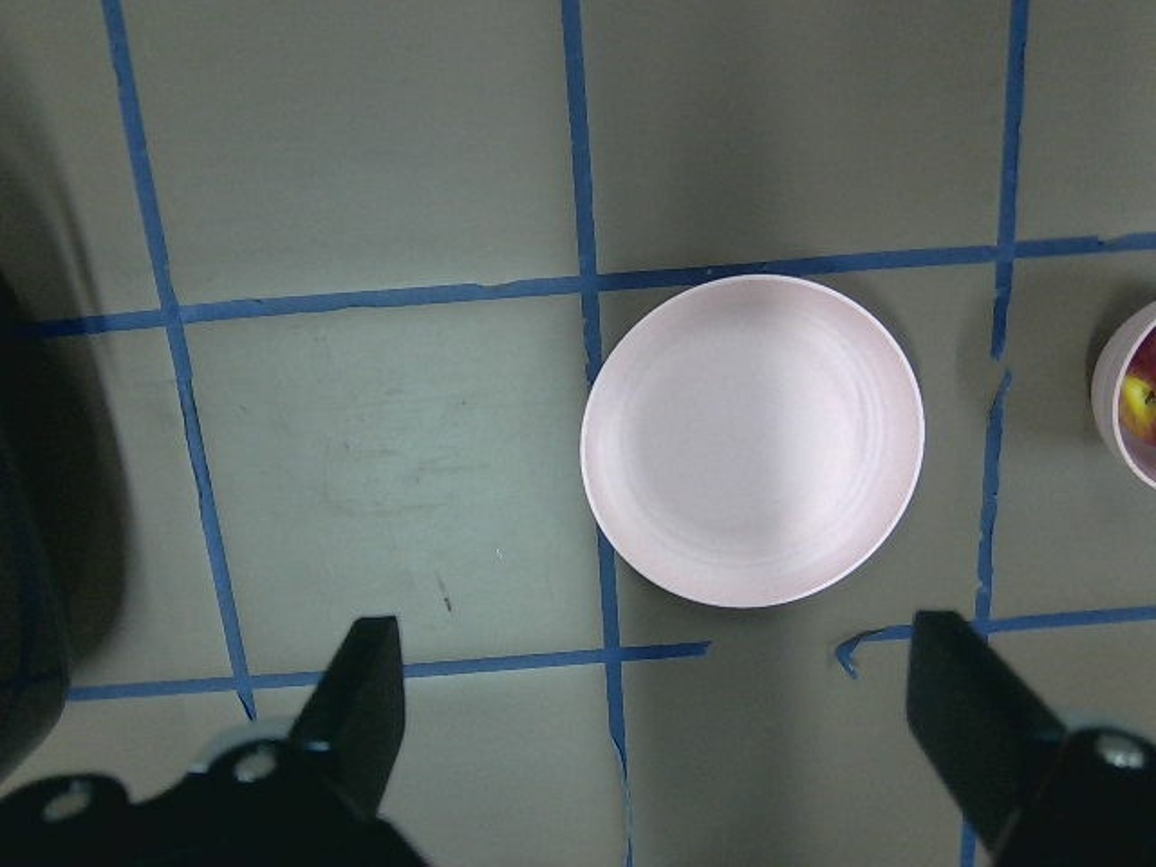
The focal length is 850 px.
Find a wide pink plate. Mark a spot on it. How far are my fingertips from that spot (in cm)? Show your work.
Where the fingertips would meet: at (653, 635), depth ≈ 15.9 cm
Wide pink plate: at (752, 425), depth ≈ 50.2 cm
Forward = object depth - fingertip depth = 50.2 - 15.9 = 34.3 cm
Right of the fingertips ≈ 8.3 cm
Down from the fingertips ≈ -4.2 cm
Distance = √(forward² + right² + down²) = √(34.3² + 8.3² + (-4.2)²) = 35.5 cm
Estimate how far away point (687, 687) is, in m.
0.552
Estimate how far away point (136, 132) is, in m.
0.455
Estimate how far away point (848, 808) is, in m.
0.580
